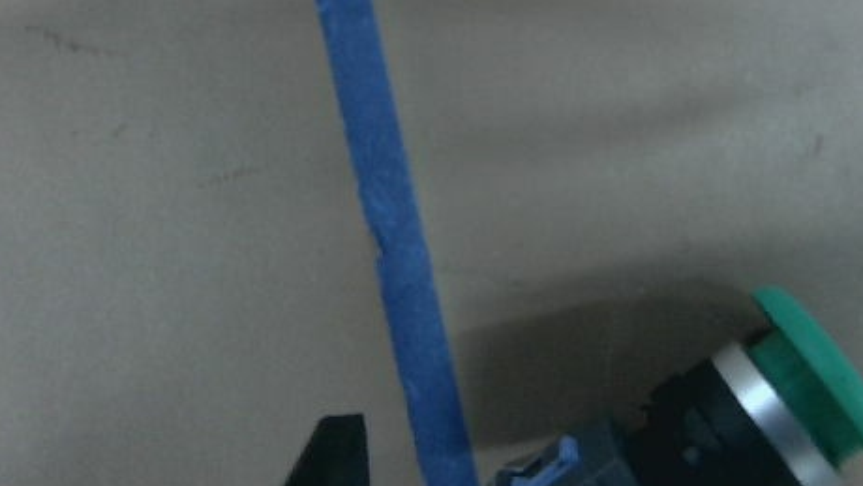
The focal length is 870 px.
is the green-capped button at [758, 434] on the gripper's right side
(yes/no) yes
